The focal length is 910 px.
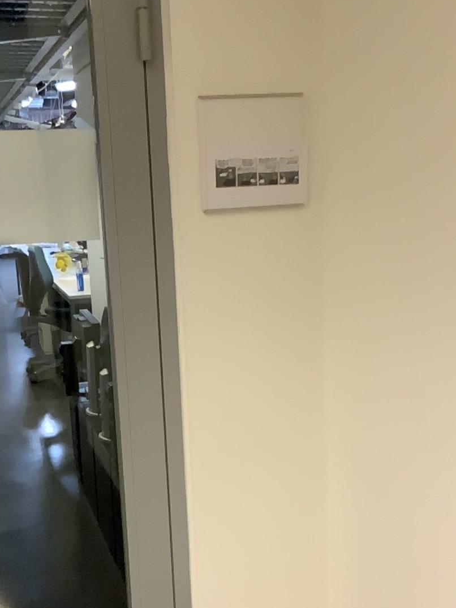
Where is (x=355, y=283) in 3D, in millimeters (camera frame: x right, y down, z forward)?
(241, -38, 1739)

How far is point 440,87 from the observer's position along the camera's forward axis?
139 centimetres

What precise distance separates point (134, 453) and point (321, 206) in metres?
0.62

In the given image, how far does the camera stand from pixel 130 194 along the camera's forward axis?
176 cm

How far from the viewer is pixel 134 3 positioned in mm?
1696

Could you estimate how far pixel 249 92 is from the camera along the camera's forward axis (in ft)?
5.82

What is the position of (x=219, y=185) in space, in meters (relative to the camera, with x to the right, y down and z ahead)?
(-0.02, -0.23, 1.78)

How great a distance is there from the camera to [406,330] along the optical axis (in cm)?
155

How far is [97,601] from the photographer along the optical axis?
332 cm

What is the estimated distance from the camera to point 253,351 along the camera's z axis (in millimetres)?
1844

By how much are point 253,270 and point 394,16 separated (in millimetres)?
545

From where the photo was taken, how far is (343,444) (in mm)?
1871

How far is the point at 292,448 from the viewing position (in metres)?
1.89

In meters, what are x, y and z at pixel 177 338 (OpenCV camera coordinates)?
(-0.10, 0.07, 1.80)
